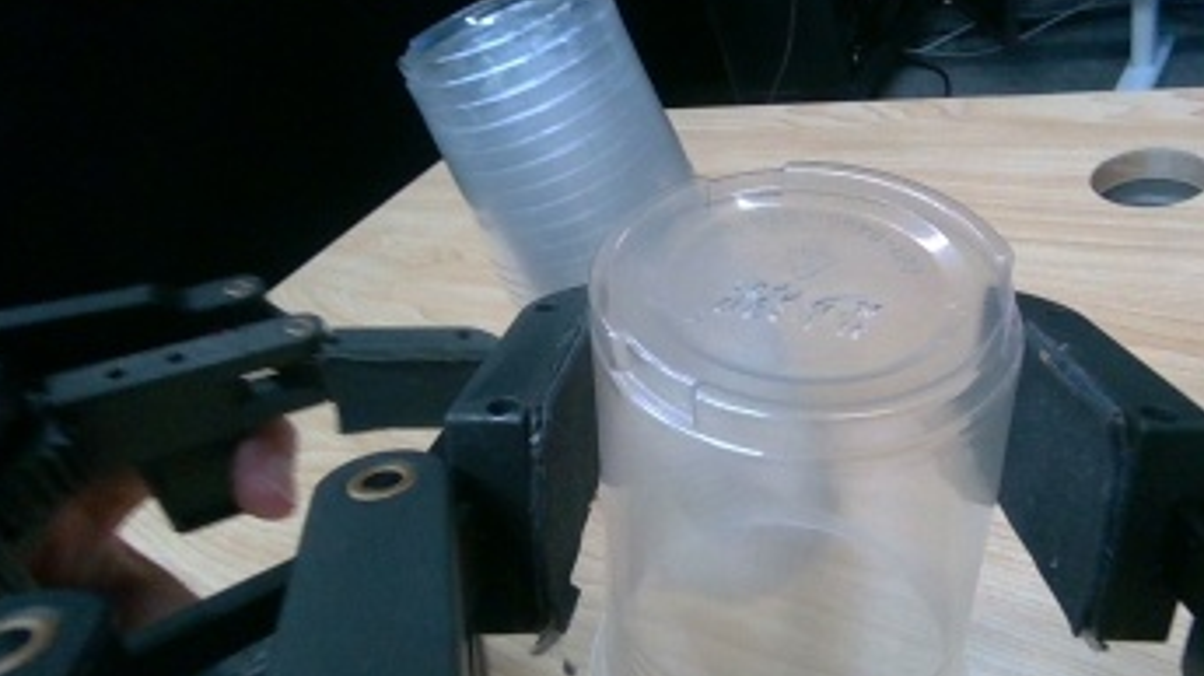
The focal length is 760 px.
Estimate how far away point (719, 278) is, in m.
0.087
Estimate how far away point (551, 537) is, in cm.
7.6
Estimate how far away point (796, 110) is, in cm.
52.4
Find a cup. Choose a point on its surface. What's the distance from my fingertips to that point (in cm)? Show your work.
Where the fingertips would meet: at (776, 355), depth ≈ 11.2 cm
Cup: at (806, 327), depth ≈ 8.0 cm
Forward = object depth - fingertip depth = 8.0 - 11.2 = -3.2 cm
Right of the fingertips ≈ 0.1 cm
Down from the fingertips ≈ -0.5 cm
Total distance = √(forward² + right² + down²) = √((-3.2)² + 0.1² + (-0.5)²) = 3.2 cm
